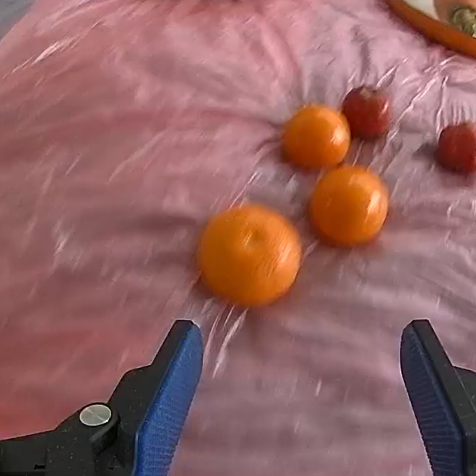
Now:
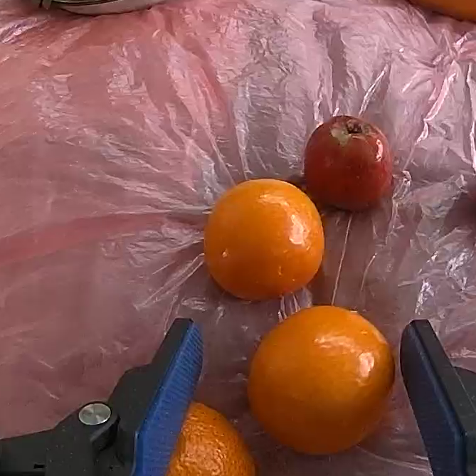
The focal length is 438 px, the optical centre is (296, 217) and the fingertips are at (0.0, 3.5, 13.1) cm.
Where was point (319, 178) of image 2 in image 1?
[350, 115]
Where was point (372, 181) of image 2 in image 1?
[379, 122]
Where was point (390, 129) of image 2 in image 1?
[392, 100]
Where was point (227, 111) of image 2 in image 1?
[297, 71]
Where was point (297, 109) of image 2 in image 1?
[338, 80]
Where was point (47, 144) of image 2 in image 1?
[180, 64]
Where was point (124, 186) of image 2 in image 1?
[236, 98]
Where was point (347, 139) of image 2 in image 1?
[369, 96]
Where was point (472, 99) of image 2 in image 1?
[443, 95]
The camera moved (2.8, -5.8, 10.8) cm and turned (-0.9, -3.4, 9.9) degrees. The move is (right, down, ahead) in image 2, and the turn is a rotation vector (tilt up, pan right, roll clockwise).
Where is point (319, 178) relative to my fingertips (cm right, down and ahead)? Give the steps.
In image 1: (350, 115)
Lens distortion: small
With the camera's turn undone = (350, 115) rotated by (0.9, 3.4, -9.9) degrees = (358, 97)
Parallax in y = 97 − 178 = -81 px
Pixels from centre = 97 − 217 = -120 px
Depth = (focal length × move down − pixels from centre × move ahead) ÷ parallax = (438 × (-5.8) − (-120) × 10.8) ÷ (-81) = (-2540.4 − (-1296)) ÷ (-81) = -1244.4 ÷ (-81) = 15.4 cm
Right of the camera = (x − centre x) × depth ÷ focal length = (319 − 296) × 15.4 ÷ 438 = 0.8 cm
Down from the camera = (y − centre y) × depth ÷ focal length = (178 − 217) × 15.4 ÷ 438 = -1.4 cm
Offset = (right, down, depth) − fingertips = (0.8, -1.4, 15.4) − (0.0, 3.5, 13.1) = (0.8, -4.9, 2.3) cm
Between the fingers? no
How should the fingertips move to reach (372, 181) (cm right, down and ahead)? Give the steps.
In image 1: (379, 122)
Lens distortion: small
With the camera's turn undone = (379, 122) rotated by (0.9, 3.4, -9.9) degrees = (388, 98)
Parallax in y = 98 − 181 = -83 px
Pixels from centre = 98 − 217 = -119 px
Depth = (focal length × move down − pixels from centre × move ahead) ÷ parallax = (438 × (-5.8) − (-119) × 10.8) ÷ (-83) = (-2540.4 − (-1285.2)) ÷ (-83) = -1255.2 ÷ (-83) = 15.1 cm
Right of the camera = (x − centre x) × depth ÷ focal length = (372 − 296) × 15.1 ÷ 438 = 2.6 cm
Down from the camera = (y − centre y) × depth ÷ focal length = (181 − 217) × 15.1 ÷ 438 = -1.2 cm
Offset = (right, down, depth) − fingertips = (2.6, -1.2, 15.1) − (0.0, 3.5, 13.1) = (2.6, -4.7, 2.0) cm
Between the fingers? no
